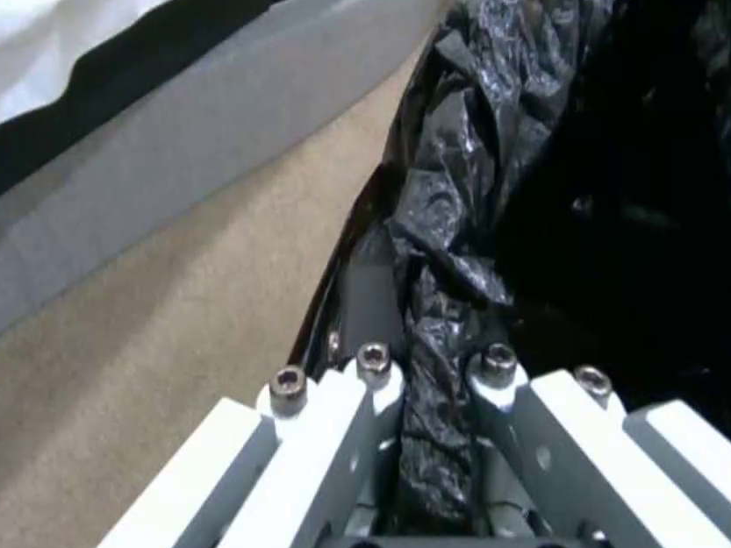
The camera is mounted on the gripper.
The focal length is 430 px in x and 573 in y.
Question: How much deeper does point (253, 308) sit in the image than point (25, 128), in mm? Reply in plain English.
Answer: 231mm more distance.

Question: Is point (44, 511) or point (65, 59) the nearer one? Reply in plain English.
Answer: point (65, 59)

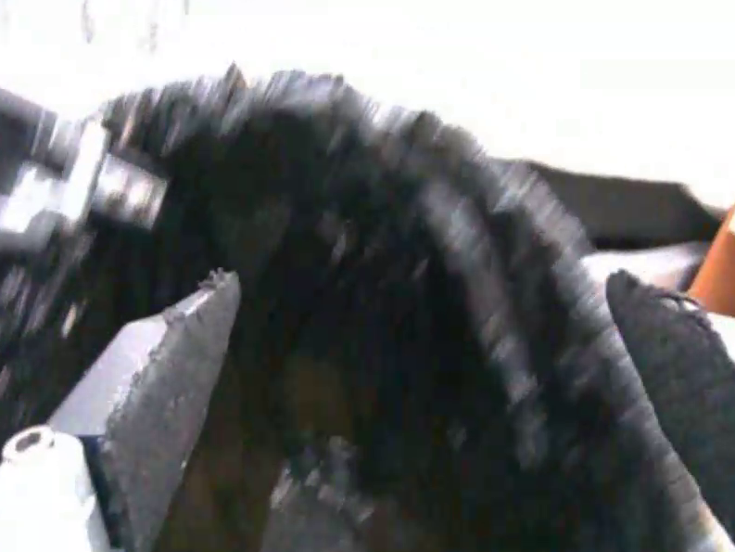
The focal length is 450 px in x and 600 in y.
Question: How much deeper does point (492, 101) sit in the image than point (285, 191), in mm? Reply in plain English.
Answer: 393mm more distance.

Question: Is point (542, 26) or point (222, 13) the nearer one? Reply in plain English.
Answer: point (222, 13)

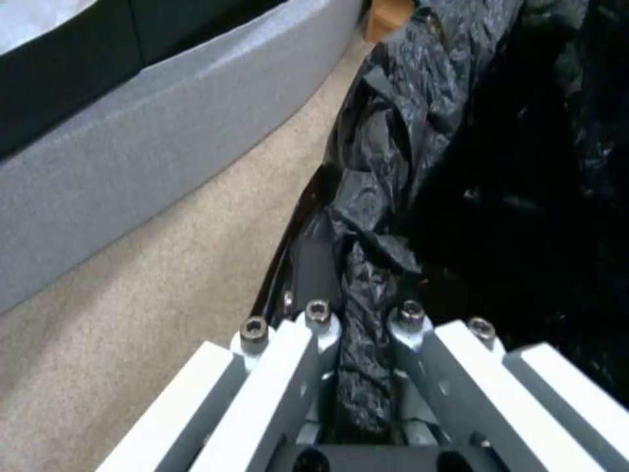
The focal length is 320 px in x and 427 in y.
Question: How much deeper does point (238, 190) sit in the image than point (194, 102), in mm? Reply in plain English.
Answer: 110mm more distance.

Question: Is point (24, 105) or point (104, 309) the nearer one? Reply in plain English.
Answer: point (24, 105)

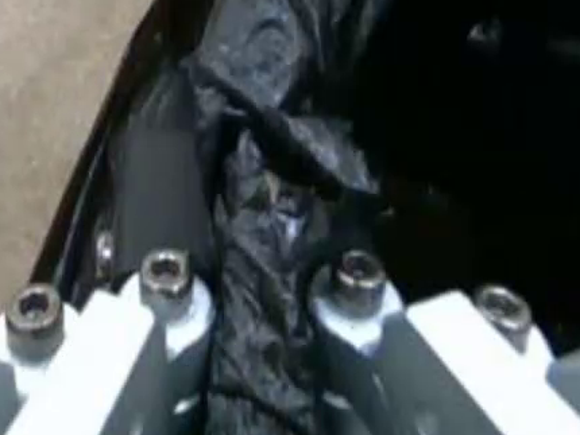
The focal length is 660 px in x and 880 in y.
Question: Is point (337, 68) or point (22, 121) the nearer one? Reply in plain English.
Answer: point (337, 68)

